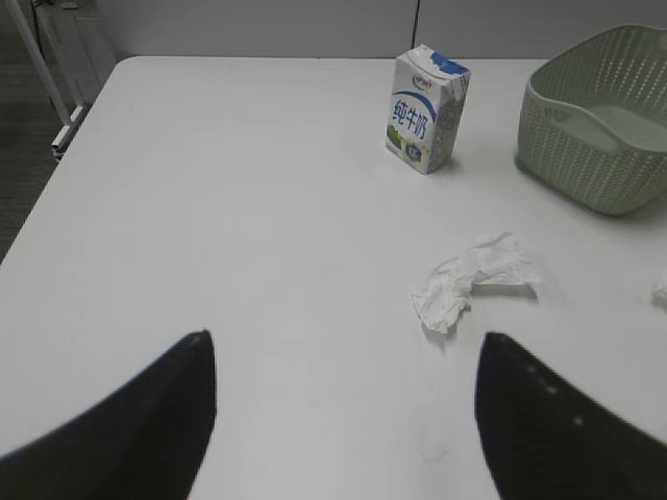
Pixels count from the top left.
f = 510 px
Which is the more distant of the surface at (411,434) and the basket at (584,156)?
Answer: the basket at (584,156)
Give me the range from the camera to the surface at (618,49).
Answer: 55.9cm
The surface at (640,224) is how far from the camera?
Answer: 48.8cm
